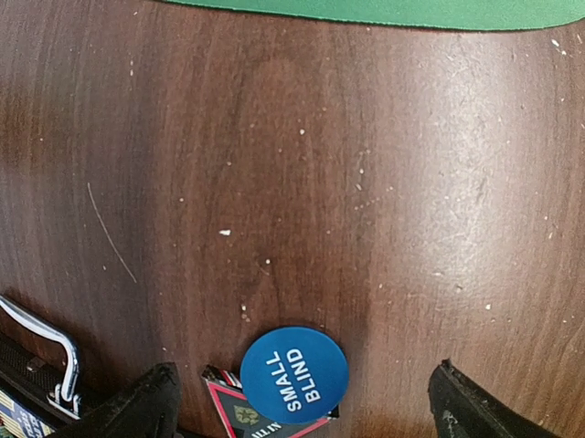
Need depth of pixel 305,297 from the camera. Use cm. 12.9 cm.
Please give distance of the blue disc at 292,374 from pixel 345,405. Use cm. 3.9 cm.
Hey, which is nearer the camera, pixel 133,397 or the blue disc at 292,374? Pixel 133,397.
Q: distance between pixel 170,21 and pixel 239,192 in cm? 9.0 cm.
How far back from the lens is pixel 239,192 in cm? 12.3 cm.
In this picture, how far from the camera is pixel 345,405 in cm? 13.7 cm.
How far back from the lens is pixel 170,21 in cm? 11.2 cm.
